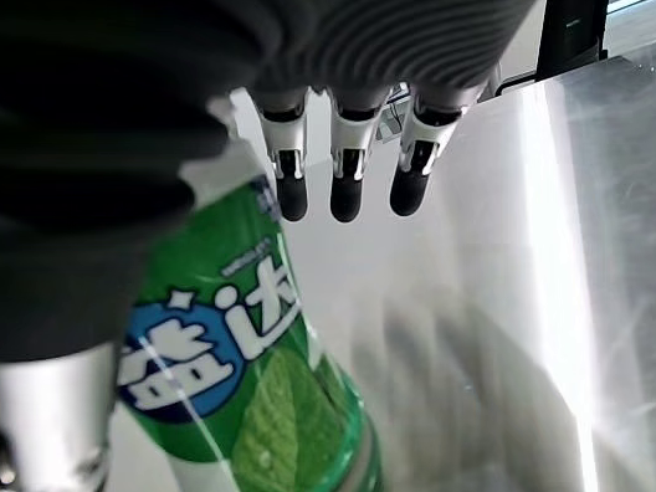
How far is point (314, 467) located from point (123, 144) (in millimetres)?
98

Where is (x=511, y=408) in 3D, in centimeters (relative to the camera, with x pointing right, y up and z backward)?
(5.9, -5.2, -12.5)

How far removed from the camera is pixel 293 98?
0.412 feet

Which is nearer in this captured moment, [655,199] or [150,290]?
[150,290]

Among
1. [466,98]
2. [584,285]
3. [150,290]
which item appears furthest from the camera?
[584,285]

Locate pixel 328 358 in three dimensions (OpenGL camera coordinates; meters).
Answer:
(0.000, -0.034, -0.117)

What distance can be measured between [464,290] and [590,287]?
0.047 meters

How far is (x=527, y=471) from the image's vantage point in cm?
10.7

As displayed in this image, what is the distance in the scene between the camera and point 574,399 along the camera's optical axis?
12.0 centimetres

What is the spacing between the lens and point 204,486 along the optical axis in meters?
0.097

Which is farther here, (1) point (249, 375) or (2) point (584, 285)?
(2) point (584, 285)

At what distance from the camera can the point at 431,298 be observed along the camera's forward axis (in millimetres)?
184

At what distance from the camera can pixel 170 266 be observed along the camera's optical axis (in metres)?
0.079

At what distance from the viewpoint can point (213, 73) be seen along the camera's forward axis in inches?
2.01

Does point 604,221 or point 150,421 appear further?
point 604,221

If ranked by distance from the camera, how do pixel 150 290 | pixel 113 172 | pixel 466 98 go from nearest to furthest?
pixel 113 172 < pixel 150 290 < pixel 466 98

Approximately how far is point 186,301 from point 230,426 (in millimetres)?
35

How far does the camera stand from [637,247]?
160 millimetres

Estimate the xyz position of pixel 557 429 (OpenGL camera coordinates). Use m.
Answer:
(0.068, -0.054, -0.114)

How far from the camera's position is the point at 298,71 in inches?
2.93

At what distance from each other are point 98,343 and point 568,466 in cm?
12.0

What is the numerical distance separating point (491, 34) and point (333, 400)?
9.5 centimetres
